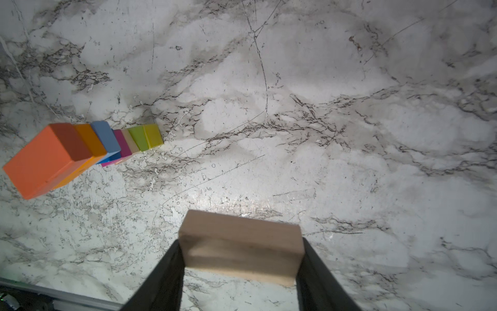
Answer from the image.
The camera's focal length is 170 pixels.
Does moving the orange slab at pixel (x=52, y=156) to where the plain pale wooden plank at pixel (x=249, y=248) is mean moving it farther from the camera or closer to the camera? Answer: closer
Answer right or left: where is the orange slab at pixel (x=52, y=156) relative to the plain pale wooden plank at pixel (x=249, y=248) in the photo? Answer: left
Judging by the image, which way, down or up, should the orange slab at pixel (x=52, y=156) go to reach the plain pale wooden plank at pixel (x=249, y=248)? Answer: down
